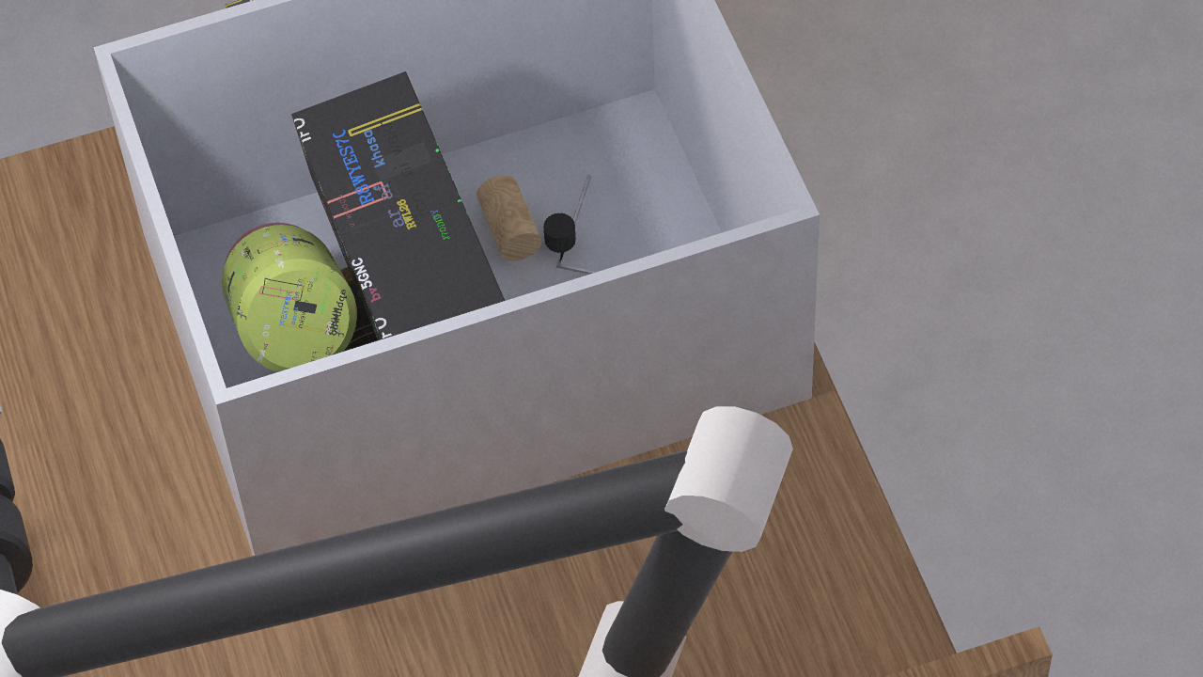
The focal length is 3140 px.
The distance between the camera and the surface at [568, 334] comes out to 2.01 m.
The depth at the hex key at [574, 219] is 2.27 m.
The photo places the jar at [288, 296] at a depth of 2.02 m.
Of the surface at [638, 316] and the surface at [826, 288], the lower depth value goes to the surface at [638, 316].
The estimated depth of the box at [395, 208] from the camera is 2.05 m.
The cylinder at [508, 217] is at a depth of 2.24 m.
